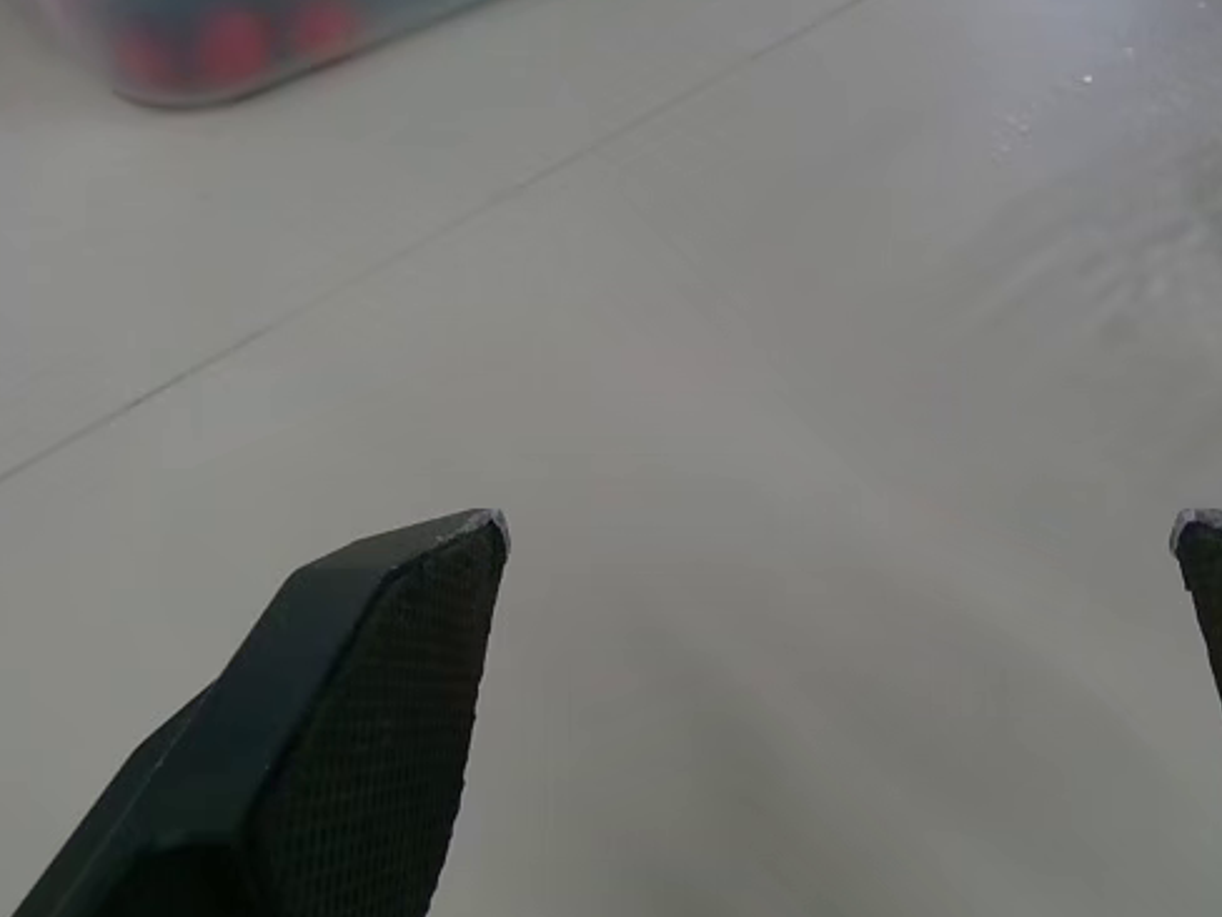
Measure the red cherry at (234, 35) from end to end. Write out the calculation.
Actual size: about 2.7 cm
Endpoints: (234, 6), (234, 86)
Size in pixels = 86 - 6 = 80 px
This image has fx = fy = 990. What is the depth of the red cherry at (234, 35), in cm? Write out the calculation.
Depth = focal length * actual size / size in pixels = 990 * 2.7 / 80 = 33.4 cm
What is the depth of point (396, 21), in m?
0.38
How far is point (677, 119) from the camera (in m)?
0.37
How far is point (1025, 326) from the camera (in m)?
0.31
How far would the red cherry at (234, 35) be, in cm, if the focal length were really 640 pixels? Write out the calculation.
Depth = focal length * actual size / size in pixels = 640 * 2.7 / 80 = 21.6 cm
